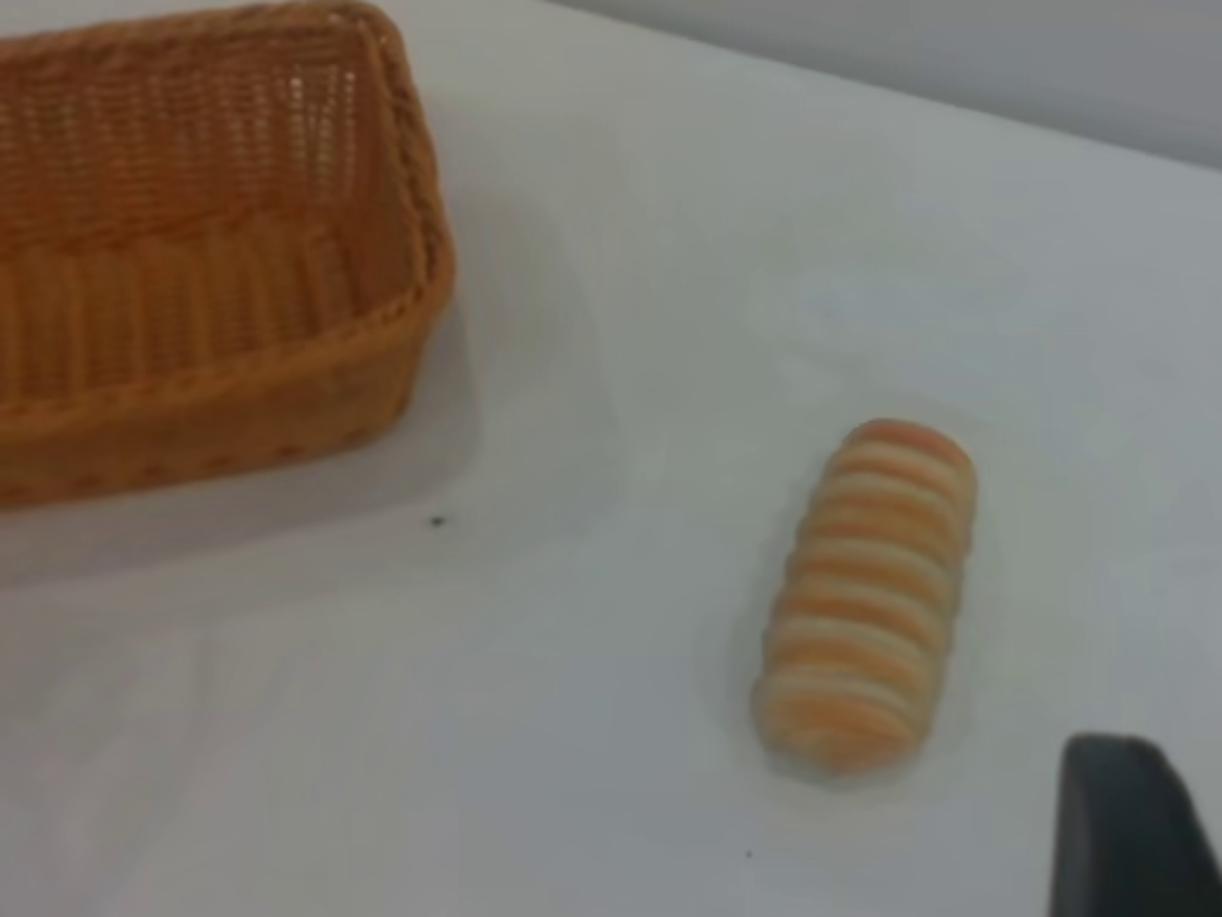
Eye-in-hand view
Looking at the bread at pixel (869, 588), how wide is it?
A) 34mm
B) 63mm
B
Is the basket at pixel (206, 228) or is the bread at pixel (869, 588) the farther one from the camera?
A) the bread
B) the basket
B
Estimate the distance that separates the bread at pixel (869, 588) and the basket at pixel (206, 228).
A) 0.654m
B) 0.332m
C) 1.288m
B
